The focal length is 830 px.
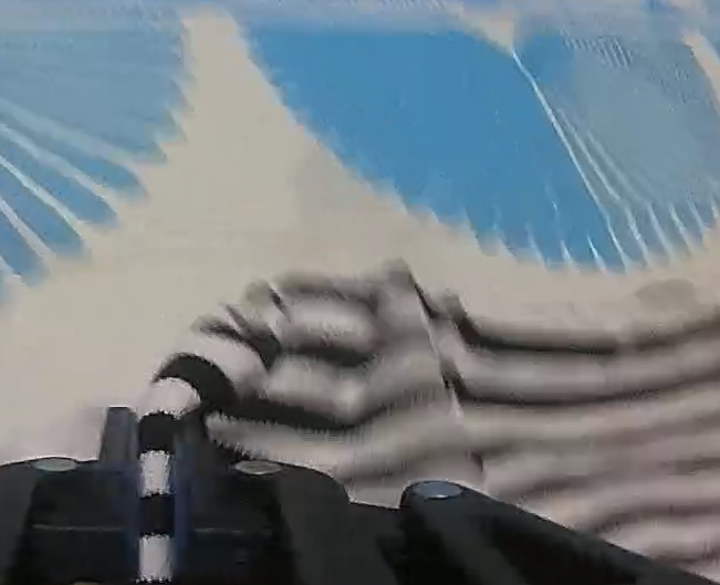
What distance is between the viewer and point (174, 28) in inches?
13.02

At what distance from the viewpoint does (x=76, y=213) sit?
26.0cm

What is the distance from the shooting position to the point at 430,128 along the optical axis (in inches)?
13.27

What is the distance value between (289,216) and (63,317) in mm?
88

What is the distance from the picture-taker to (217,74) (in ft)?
1.05

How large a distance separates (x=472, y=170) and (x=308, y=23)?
4.04 inches

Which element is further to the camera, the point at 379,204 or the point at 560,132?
the point at 560,132

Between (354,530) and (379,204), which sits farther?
(379,204)

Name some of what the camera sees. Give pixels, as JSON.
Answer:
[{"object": "small black-and-white striped garment", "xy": [677, 407]}]

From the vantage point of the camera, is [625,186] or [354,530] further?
[625,186]

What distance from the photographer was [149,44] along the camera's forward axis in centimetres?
32.0

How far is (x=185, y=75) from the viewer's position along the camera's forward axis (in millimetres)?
315

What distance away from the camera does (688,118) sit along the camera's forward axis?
407mm

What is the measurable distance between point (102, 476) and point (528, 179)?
0.866ft

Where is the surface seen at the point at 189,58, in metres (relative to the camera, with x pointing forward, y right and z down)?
(0.322, -0.068, -0.096)

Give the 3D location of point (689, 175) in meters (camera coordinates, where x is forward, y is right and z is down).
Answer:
(0.376, 0.162, -0.053)

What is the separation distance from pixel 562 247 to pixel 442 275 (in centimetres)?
5.8

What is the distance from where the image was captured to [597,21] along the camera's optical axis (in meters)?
0.44
